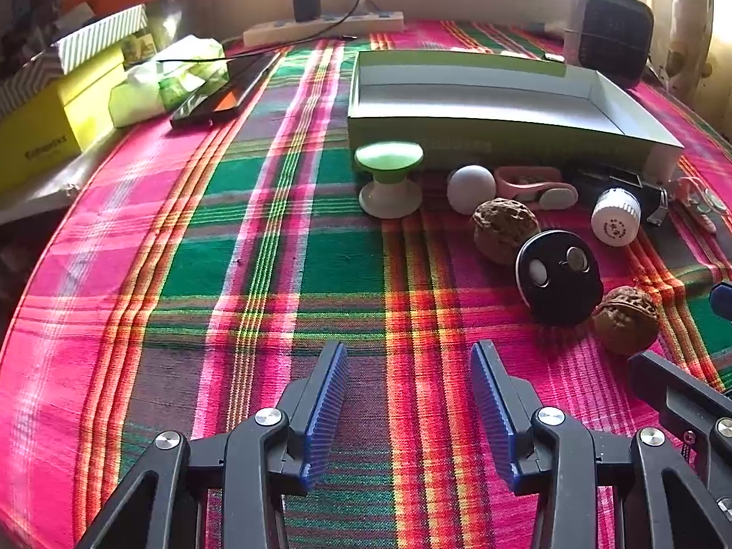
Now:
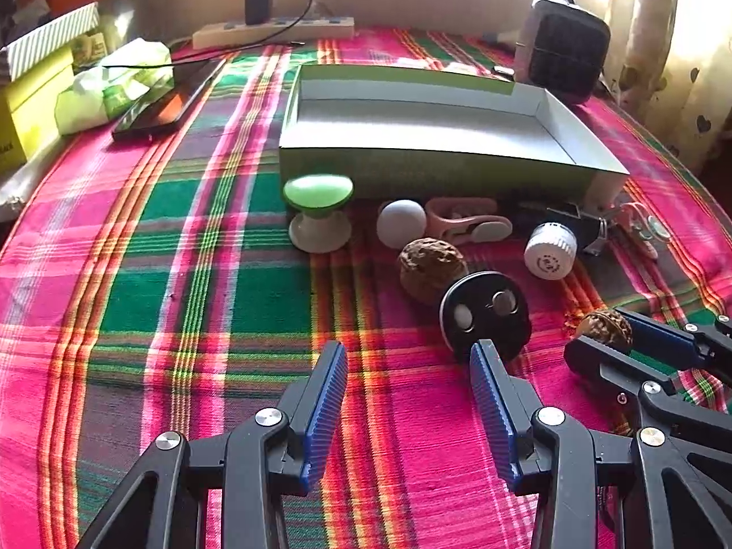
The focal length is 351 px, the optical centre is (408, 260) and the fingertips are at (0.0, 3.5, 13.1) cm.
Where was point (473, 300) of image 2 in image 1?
[547, 258]
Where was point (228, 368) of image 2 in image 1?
[297, 326]
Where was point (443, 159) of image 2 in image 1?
[506, 130]
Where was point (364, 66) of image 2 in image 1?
[420, 51]
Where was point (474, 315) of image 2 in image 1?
[548, 272]
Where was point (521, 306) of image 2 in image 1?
[592, 267]
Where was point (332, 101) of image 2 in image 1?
[391, 85]
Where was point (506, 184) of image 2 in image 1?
[568, 155]
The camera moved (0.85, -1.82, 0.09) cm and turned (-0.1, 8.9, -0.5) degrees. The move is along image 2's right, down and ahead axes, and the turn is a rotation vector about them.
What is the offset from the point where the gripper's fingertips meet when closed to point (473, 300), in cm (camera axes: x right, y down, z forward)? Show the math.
Match in image 1: (547, 258)
Lens distortion: small
Without the rotation = (547, 258) rotated by (0.1, -8.9, 0.5) degrees = (487, 258)
Shift in y = 258 - 300 = -42 px
Pixels from centre = 258 - 260 = -2 px
Depth = (focal length * move down - pixels from centre * move ahead) / shift = (351 * (-1.82) - (-2) * 0.09) / (-42) = (-638.82 - (-0.18)) / (-42) = -638.64 / (-42) = 15.2 cm
Right of the camera = (x - centre x) * depth / focal length = (473 - 408) * 15.2 / 351 = 2.8 cm
Down from the camera = (y - centre y) * depth / focal length = (300 - 260) * 15.2 / 351 = 1.7 cm
Offset = (right, down, depth) - fingertips = (2.8, 1.7, 15.2) - (0.0, 3.5, 13.1) = (2.8, -1.8, 2.1) cm
Between the fingers? no
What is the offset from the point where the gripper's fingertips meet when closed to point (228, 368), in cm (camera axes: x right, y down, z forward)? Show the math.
Match in image 1: (297, 326)
Lens distortion: too large to triangulate
Depth by eye ≈ 12.6 cm
Right of the camera ≈ -7.4 cm
Down from the camera ≈ 4.4 cm
Offset = (right, down, depth) - fingertips = (-7.4, 4.4, 12.6) - (0.0, 3.5, 13.1) = (-7.4, 0.9, -0.5) cm
Between the fingers? no
